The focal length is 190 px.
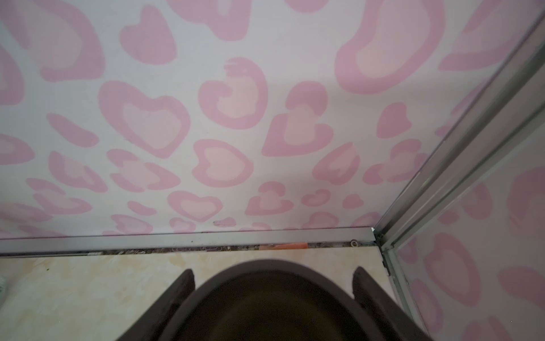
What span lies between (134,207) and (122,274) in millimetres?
89

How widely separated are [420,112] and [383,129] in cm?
3.1

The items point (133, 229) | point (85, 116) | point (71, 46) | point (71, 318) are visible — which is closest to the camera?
point (71, 46)

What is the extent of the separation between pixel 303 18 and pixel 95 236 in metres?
0.414

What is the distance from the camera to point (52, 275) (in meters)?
0.268

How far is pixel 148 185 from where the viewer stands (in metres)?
0.234

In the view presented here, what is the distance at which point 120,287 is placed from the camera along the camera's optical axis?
0.257 metres

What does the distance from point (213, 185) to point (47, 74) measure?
0.522 ft

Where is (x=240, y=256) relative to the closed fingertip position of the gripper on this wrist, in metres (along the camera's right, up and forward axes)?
(-0.043, -0.066, 0.185)

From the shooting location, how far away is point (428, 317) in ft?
0.856

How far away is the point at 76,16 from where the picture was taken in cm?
12.0

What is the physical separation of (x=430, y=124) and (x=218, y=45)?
0.198m

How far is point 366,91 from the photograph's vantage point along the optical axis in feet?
0.512

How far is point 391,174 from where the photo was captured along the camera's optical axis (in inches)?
9.09

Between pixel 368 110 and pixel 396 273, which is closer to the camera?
pixel 368 110

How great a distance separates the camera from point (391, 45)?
0.133m

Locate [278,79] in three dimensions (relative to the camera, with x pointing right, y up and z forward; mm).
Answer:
(6, 67, 148)

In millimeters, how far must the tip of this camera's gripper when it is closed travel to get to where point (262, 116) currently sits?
123

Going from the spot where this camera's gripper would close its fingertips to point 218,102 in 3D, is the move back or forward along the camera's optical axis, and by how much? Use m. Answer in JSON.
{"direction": "forward", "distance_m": 0.066}

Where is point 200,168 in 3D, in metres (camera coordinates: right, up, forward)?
(-0.080, 0.003, 0.217)

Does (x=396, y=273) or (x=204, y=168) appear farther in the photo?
(x=396, y=273)

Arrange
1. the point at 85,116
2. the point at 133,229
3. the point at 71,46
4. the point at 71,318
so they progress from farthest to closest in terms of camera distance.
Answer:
the point at 133,229, the point at 71,318, the point at 85,116, the point at 71,46

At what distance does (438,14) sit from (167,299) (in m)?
0.208

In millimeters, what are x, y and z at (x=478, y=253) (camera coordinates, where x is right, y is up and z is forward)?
(215, -79, 197)

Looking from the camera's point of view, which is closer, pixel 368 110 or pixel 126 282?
pixel 368 110

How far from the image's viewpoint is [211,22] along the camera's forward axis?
12.2cm

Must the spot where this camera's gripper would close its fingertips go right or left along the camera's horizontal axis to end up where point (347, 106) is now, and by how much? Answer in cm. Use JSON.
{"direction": "right", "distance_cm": 6.8}
